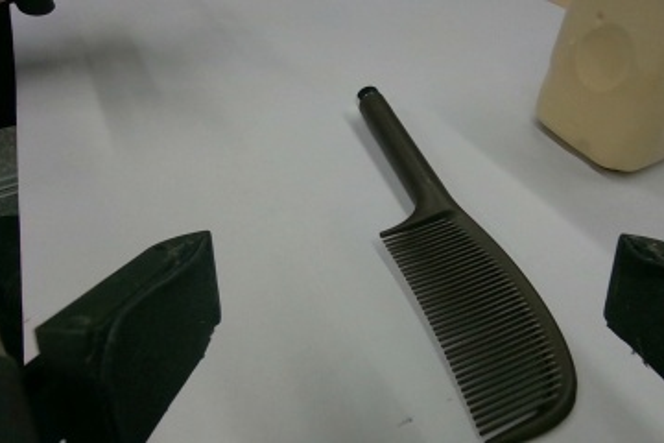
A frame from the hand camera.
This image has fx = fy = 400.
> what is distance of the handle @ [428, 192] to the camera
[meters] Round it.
About 0.21 m
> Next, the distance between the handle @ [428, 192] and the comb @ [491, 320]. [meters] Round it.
About 0.07 m
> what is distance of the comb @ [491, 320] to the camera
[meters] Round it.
About 0.17 m
